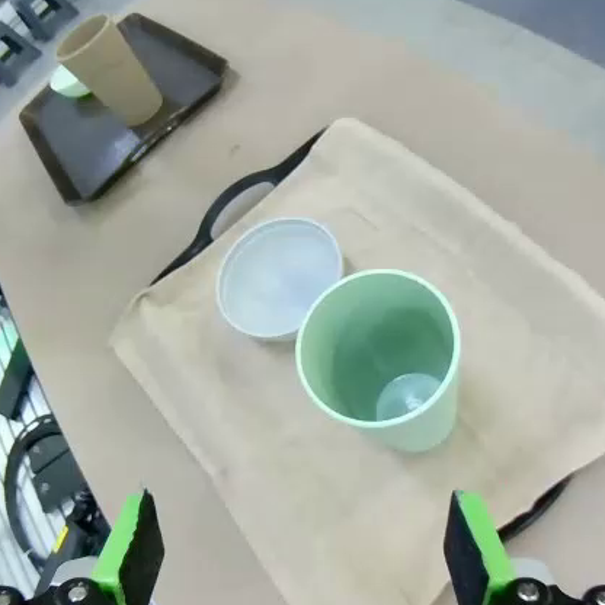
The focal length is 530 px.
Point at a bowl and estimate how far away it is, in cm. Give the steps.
Pixel: (284, 262)
Edges: (234, 328), (316, 222)
Apparent size = sqrt((316 - 234)^2 + (328 - 222)^2) = 134 px
Real size ≈ 11.5 cm
Depth = focal length * real size / apparent size = 530 * 11.5 / 134 = 45.5 cm
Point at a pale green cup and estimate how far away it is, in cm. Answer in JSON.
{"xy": [378, 345], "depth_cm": 35.7}
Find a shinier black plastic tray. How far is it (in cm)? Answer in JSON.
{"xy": [83, 146], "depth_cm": 65.4}
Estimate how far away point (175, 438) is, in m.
0.451
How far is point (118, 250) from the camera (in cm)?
55.6
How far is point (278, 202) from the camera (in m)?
0.499
